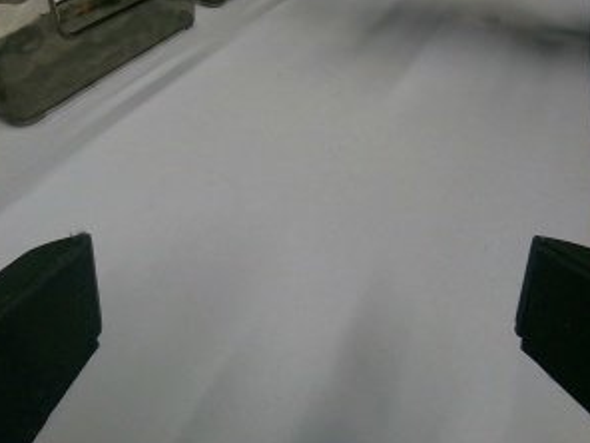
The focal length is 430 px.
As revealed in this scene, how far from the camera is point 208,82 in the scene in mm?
250

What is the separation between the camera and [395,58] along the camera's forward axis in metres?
0.304

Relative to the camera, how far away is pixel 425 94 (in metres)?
0.278

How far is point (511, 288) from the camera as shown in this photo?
0.187 m

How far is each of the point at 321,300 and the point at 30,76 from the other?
165 millimetres

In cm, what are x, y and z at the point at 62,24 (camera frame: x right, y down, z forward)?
(-10.9, -9.2, 19.5)

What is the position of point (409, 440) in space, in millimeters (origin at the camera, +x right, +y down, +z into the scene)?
(36, 70, 139)

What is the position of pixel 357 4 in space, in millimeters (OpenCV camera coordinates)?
(51, -176, 354)

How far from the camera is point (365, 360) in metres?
0.154

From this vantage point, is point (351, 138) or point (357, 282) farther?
point (351, 138)

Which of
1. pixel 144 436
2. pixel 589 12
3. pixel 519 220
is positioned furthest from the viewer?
pixel 589 12

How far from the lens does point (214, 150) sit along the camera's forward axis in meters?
0.212

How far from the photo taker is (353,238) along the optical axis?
0.626 ft

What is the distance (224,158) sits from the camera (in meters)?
0.210

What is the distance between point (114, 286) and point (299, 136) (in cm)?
12.3

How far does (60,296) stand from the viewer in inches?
2.71

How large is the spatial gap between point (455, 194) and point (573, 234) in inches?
2.26

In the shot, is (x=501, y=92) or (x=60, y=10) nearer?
(x=60, y=10)

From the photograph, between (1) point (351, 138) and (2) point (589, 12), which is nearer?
(1) point (351, 138)

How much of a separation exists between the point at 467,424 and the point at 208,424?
8.5 cm

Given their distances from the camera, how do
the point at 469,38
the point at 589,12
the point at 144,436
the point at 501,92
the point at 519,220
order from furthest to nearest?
the point at 589,12 → the point at 469,38 → the point at 501,92 → the point at 519,220 → the point at 144,436

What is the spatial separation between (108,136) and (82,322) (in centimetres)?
15.4

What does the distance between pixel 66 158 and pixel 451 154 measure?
197mm
